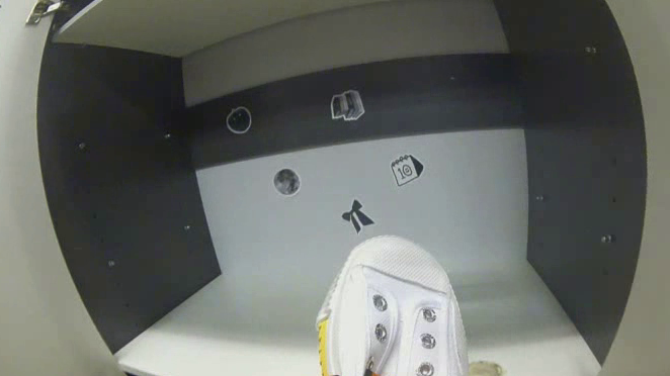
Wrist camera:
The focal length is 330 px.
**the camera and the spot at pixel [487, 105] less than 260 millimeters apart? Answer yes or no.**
no

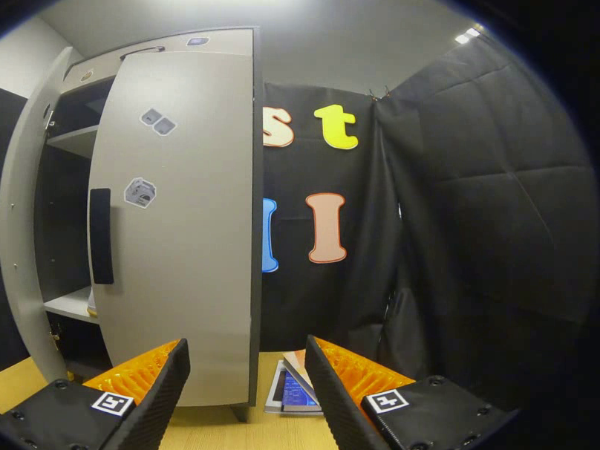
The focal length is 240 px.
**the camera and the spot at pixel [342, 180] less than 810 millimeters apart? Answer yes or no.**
no

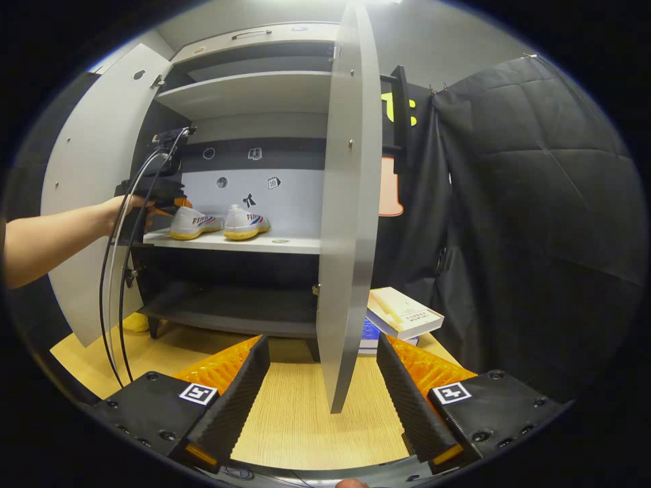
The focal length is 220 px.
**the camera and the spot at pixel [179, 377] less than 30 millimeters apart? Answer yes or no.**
no

